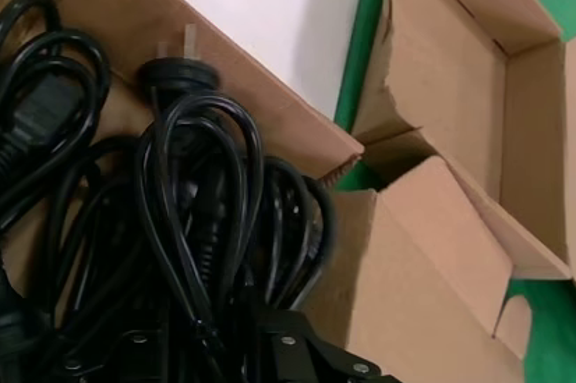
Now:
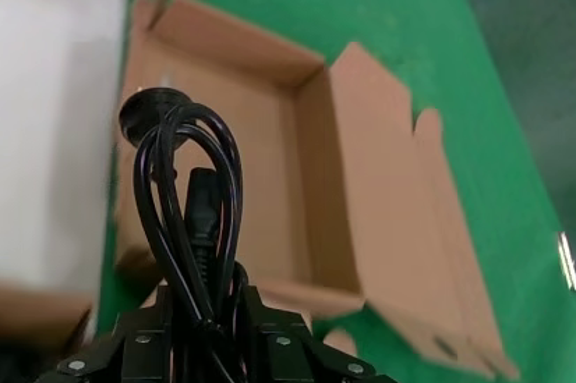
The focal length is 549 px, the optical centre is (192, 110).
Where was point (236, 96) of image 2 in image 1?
[461, 37]
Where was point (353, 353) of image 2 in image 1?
[528, 322]
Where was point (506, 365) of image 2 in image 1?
out of view
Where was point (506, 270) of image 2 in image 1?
out of view
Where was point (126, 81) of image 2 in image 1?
out of view
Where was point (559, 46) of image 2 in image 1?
out of view
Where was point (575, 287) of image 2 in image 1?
out of view
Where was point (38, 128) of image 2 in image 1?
out of view
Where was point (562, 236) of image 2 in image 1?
out of view
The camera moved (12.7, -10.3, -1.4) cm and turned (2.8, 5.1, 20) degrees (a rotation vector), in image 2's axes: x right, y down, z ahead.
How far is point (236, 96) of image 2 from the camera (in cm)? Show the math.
Same point in image 1: (461, 37)
Lens distortion: small
Corrected for the turn = (461, 37) rotated by (-2.8, -5.1, -20) degrees = (367, -10)
Disparity in x = 367 − 236 = 131 px
Pixels from centre = 367 − 192 = 175 px
Depth = (focal length × move right − pixels from centre × move ahead) / disparity = (549 × 12.7 − 175 × (-1.4)) / 131 = (6972.3 − (-245)) / 131 = 7217.3 / 131 = 55.1 cm
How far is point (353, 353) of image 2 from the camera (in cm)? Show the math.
Same point in image 1: (528, 322)
Lens distortion: small
Corrected for the turn = (528, 322) rotated by (-2.8, -5.1, -20) degrees = (523, 225)
Disparity in x = 523 − 353 = 170 px
Pixels from centre = 523 − 192 = 331 px
Depth = (focal length × move right − pixels from centre × move ahead) / disparity = (549 × 12.7 − 331 × (-1.4)) / 170 = (6972.3 − (-463.4)) / 170 = 7435.7 / 170 = 43.7 cm
